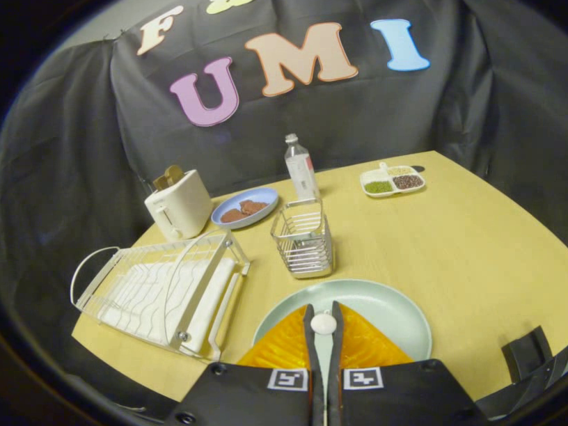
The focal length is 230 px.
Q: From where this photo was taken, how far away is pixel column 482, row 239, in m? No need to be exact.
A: 0.28 m
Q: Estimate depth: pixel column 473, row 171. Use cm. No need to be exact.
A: 72 cm
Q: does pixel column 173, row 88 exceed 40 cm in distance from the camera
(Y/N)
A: Y
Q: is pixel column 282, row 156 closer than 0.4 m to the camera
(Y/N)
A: N
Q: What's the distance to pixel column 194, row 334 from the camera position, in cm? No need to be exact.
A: 28 cm
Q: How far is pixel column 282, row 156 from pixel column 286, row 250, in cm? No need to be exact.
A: 61 cm
